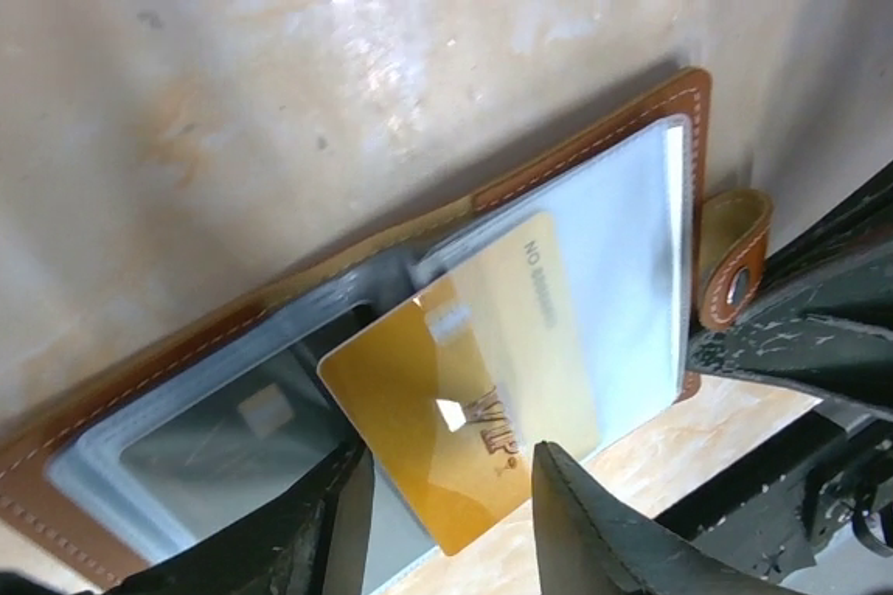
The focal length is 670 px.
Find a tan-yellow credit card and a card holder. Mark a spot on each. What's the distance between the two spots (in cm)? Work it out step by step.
Tan-yellow credit card: at (455, 381), depth: about 14.5 cm
Card holder: at (20, 474), depth: about 11.8 cm
Difference in the image plane: about 7.9 cm
Depth difference = 14.5 - 11.8 = 2.7 cm
Total distance = sqrt(difference in the image plane^2 + depth difference^2) = sqrt(7.9^2 + 2.7^2) = 8.3 cm
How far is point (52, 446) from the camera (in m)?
0.12
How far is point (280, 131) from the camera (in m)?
0.11
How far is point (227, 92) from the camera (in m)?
0.10
